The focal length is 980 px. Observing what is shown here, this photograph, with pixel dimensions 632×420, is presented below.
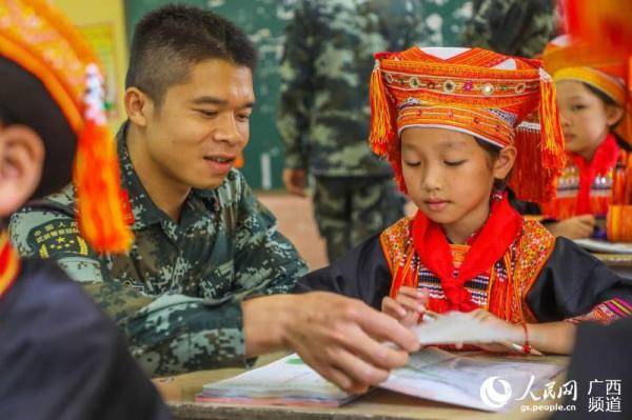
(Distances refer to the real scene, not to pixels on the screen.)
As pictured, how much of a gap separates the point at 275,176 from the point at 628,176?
2.78 meters

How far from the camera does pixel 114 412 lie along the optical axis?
1048 mm

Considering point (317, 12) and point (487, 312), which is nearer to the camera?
point (487, 312)

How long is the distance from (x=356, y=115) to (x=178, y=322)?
2.88 m

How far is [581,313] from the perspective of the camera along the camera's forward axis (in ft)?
6.41

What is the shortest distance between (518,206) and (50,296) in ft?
8.98

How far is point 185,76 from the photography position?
2242 mm

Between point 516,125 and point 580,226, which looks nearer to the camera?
point 516,125

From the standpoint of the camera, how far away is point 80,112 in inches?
46.3

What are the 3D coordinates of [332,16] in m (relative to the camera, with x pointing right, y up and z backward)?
(0.07, 0.85, -4.32)

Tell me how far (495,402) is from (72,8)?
4.99 m

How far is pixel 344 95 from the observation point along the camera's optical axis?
437cm

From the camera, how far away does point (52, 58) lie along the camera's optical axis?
114 centimetres

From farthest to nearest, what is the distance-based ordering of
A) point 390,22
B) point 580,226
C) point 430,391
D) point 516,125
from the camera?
1. point 390,22
2. point 580,226
3. point 516,125
4. point 430,391

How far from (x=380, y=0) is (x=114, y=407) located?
3498 mm

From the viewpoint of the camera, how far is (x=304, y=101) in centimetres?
452

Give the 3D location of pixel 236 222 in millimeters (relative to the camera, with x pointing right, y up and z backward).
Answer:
(-198, -31, -2447)

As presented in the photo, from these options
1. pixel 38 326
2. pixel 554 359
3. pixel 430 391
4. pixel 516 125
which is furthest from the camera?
pixel 516 125

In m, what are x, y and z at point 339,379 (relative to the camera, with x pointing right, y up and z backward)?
(0.04, -0.26, -1.48)

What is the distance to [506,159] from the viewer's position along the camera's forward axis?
2.17m

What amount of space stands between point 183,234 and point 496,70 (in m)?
0.81

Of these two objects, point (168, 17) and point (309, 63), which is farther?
point (309, 63)

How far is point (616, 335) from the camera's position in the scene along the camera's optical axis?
1.01m
